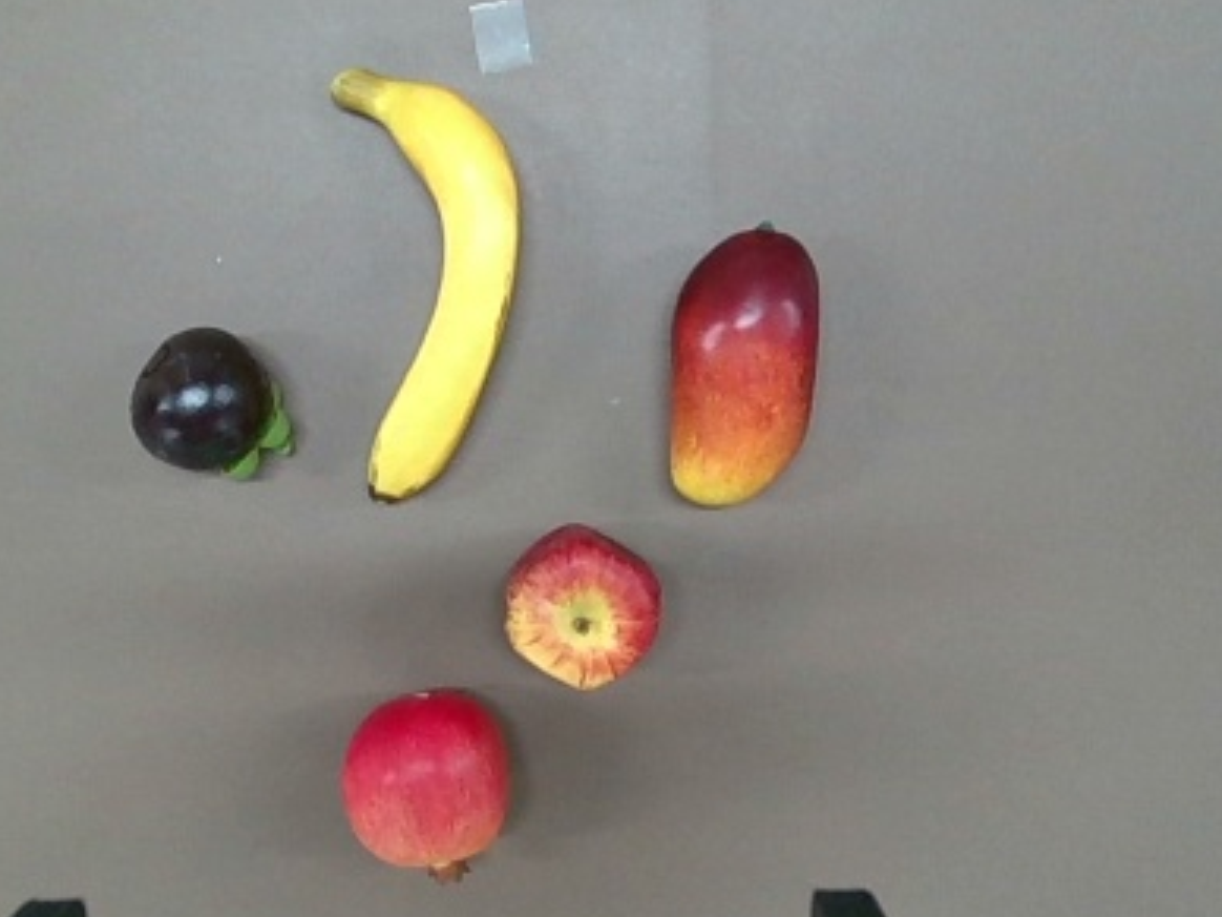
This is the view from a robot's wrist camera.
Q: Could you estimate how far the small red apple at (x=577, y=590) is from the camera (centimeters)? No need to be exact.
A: 52
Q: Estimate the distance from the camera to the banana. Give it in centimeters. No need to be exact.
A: 52
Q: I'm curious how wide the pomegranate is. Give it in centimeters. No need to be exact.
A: 7
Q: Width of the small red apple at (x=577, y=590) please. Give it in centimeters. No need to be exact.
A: 7
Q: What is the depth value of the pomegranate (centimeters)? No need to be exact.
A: 54
